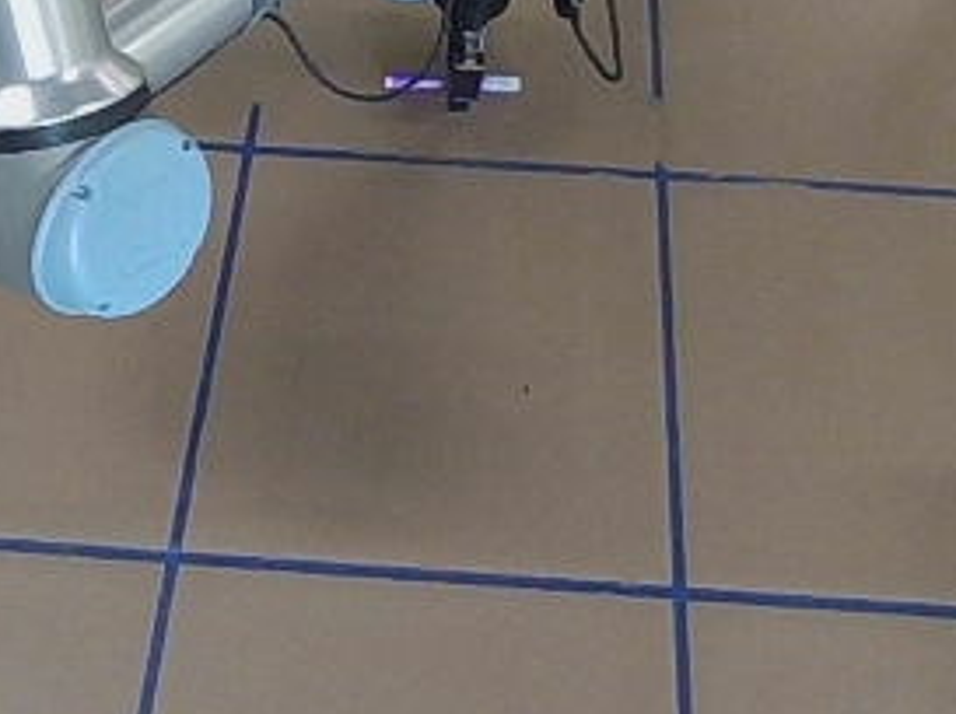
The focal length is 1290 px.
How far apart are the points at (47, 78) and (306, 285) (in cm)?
49.7
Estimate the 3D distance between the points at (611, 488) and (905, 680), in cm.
25.8
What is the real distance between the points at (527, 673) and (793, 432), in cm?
30.5
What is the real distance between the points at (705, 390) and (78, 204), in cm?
61.6
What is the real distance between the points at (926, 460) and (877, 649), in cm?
17.1
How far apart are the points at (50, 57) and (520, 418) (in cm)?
55.2
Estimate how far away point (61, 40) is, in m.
0.700
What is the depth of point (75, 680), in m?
0.971
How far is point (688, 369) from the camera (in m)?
1.118
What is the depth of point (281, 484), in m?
1.058
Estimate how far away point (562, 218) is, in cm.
121.0
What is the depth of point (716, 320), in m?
1.146
